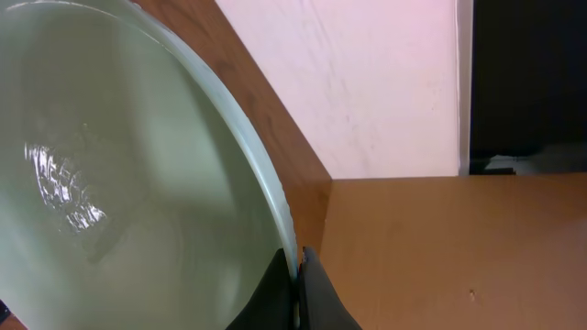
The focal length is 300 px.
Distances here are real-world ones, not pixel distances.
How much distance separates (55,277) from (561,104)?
76.4cm

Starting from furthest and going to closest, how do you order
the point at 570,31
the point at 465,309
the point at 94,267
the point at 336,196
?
the point at 336,196 → the point at 465,309 → the point at 570,31 → the point at 94,267

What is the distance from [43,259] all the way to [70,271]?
0.015m

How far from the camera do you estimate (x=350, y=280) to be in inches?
28.85

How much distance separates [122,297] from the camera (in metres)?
0.161

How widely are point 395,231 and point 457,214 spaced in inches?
6.03

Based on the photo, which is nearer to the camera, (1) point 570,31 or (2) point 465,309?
(1) point 570,31

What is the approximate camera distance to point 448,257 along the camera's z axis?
68.3 centimetres

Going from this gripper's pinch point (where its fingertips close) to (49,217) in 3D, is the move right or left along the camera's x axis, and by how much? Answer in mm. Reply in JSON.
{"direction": "left", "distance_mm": 127}

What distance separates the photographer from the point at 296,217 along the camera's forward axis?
2.395 ft

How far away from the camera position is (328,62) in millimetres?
554

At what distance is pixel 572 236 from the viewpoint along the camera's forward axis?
62.0 centimetres

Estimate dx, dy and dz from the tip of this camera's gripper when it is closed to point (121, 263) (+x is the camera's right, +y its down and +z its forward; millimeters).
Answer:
(-89, 18, 61)

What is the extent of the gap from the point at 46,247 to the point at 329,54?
493mm

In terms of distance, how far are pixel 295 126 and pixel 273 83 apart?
144 millimetres

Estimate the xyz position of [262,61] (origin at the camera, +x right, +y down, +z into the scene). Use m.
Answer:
(-0.055, -0.201, 0.587)

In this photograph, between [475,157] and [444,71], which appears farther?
[475,157]

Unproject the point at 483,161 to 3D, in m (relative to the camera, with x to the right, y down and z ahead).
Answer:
(0.473, -0.005, 0.723)

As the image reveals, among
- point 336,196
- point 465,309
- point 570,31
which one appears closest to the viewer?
point 570,31

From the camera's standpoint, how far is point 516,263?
0.628 meters

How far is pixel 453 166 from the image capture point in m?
0.754

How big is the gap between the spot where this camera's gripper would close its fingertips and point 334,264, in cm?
72.3

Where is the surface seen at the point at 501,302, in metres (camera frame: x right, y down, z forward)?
(0.429, 0.284, 0.600)

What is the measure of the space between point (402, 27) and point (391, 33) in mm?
19

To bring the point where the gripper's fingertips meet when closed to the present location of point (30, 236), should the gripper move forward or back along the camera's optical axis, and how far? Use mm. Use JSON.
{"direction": "forward", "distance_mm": 63}

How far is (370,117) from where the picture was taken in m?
0.659

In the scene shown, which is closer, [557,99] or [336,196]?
[557,99]
